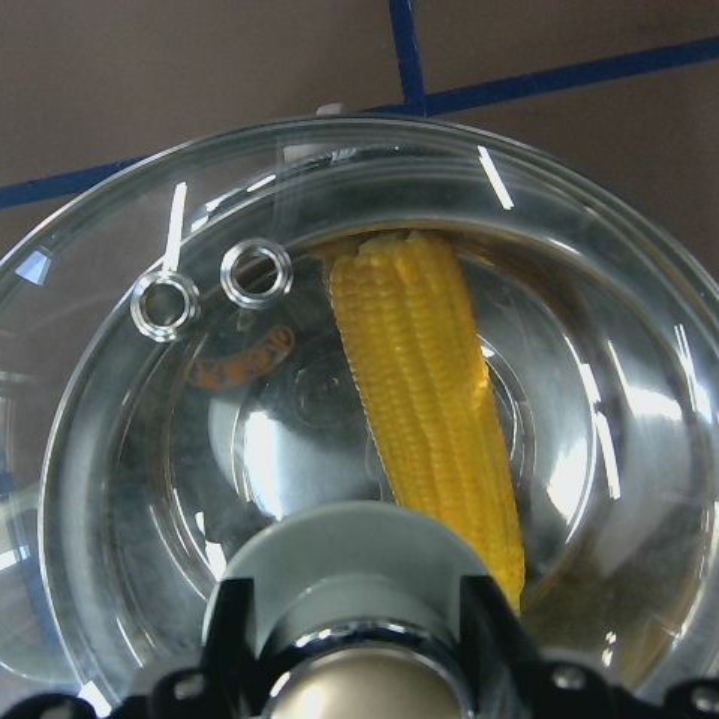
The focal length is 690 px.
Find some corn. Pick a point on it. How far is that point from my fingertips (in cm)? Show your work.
Where the fingertips would meet: at (357, 615), depth ≈ 16.0 cm
Corn: at (399, 292), depth ≈ 24.8 cm
Forward = object depth - fingertip depth = 24.8 - 16.0 = 8.8 cm
Right of the fingertips ≈ 2.1 cm
Down from the fingertips ≈ -8.2 cm
Total distance = sqrt(forward^2 + right^2 + down^2) = sqrt(8.8^2 + 2.1^2 + (-8.2)^2) = 12.2 cm
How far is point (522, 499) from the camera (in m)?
0.29
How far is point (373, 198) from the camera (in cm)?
21.1
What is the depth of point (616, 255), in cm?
20.9
